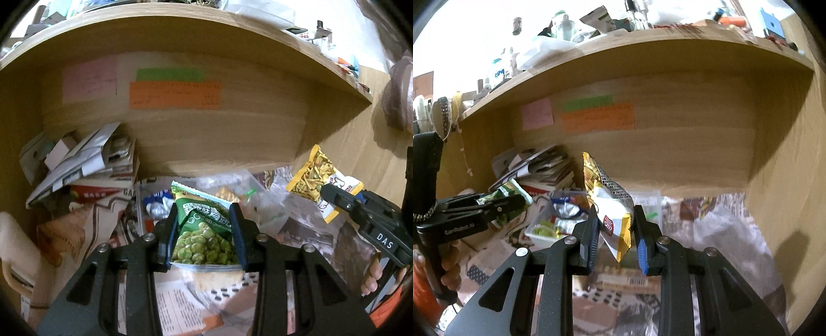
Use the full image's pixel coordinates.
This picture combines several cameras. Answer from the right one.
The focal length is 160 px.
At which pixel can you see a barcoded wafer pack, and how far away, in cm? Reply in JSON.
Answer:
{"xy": [627, 280], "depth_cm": 20.5}

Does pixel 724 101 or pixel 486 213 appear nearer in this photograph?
pixel 486 213

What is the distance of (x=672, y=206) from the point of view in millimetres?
396

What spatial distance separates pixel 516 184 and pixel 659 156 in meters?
0.316

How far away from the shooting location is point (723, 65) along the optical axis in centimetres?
17.7

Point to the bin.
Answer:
(557, 227)

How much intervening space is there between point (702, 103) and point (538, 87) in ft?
1.125

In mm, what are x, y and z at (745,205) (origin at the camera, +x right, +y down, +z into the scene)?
(355, 91, 321)

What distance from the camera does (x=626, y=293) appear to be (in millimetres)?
199

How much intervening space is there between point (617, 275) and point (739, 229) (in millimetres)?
287

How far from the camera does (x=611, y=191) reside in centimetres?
10.4

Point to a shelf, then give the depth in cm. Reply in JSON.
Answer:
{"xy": [645, 49], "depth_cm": 13.7}

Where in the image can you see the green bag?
(512, 192)

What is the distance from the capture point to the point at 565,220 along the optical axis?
1.053 ft

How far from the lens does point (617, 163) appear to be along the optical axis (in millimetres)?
429

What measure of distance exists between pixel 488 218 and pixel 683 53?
0.956ft

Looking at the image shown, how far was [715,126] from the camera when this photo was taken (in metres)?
0.306

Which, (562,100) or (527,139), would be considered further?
(527,139)

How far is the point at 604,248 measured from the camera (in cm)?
23.1

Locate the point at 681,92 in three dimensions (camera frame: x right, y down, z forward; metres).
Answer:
(0.148, -0.176, 0.300)

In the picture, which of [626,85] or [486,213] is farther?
[626,85]
